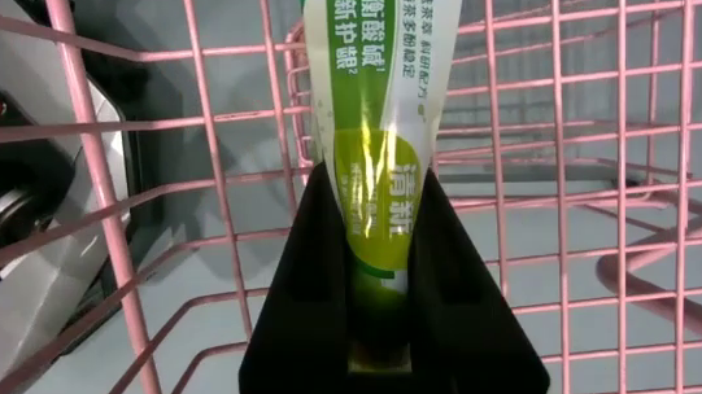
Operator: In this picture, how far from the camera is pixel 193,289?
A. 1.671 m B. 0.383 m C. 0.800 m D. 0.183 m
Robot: C. 0.800 m
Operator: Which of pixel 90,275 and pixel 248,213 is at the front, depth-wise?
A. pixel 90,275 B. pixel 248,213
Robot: A. pixel 90,275
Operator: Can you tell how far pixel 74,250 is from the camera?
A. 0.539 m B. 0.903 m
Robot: A. 0.539 m
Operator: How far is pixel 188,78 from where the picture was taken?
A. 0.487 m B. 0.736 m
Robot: B. 0.736 m
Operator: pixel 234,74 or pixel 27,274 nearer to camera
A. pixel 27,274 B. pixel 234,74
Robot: A. pixel 27,274
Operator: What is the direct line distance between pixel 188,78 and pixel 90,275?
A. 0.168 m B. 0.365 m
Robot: B. 0.365 m
